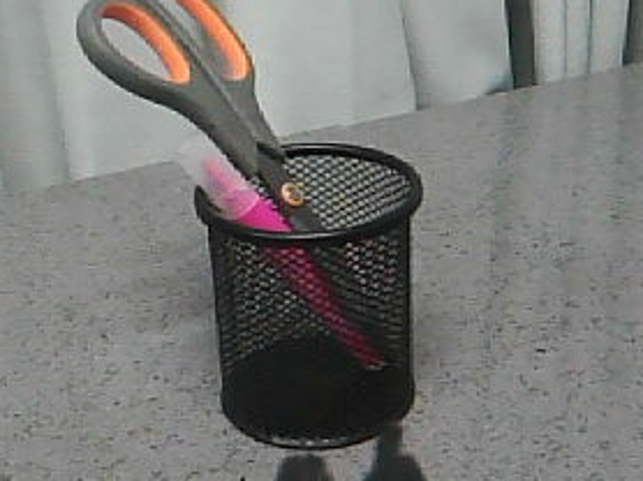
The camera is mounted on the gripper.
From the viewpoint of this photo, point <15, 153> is 68.4 centimetres away.
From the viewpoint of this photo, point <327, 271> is 41.5 centimetres away.
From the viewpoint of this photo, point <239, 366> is 45.0 centimetres away.
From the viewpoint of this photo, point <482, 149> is 71.1 centimetres away.
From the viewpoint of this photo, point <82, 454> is 45.0 centimetres away.
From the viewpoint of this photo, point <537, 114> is 76.0 centimetres away.
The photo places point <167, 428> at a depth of 46.2 centimetres.
